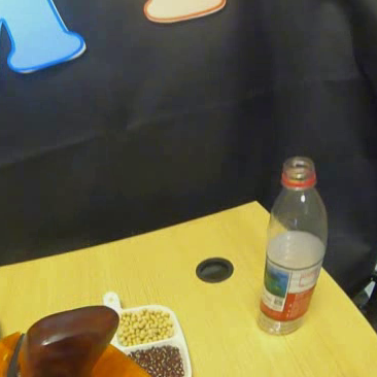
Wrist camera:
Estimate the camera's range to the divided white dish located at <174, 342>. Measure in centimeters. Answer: 34.6 cm
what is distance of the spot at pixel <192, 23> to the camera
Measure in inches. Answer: 21.3 in
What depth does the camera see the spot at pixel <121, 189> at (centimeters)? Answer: 61.3 cm
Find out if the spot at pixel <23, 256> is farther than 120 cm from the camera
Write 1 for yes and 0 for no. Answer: 0
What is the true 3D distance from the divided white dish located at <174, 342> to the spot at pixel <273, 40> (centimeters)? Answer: 60.5 cm
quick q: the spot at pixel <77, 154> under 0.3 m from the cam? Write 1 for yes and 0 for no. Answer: 0
